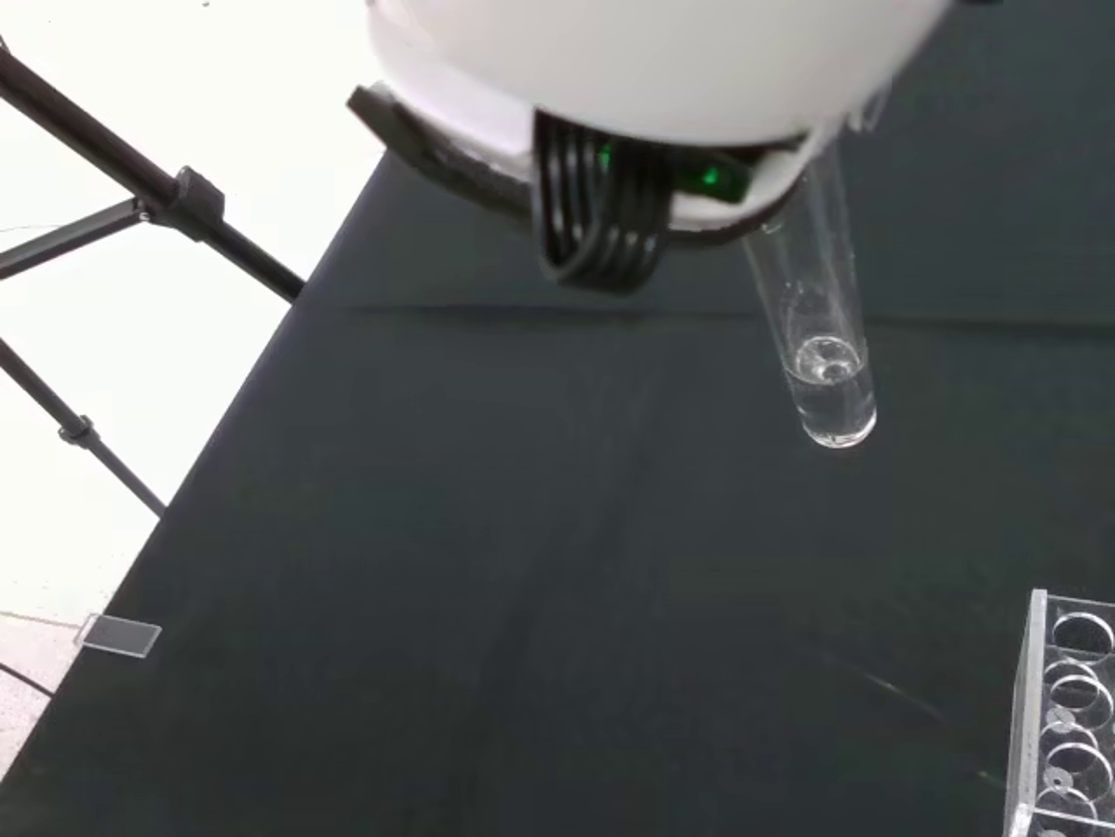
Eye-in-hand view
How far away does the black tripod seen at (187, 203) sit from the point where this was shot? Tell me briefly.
From the viewpoint of this photo, the black tripod seen at (187, 203) is 25.7 inches away.
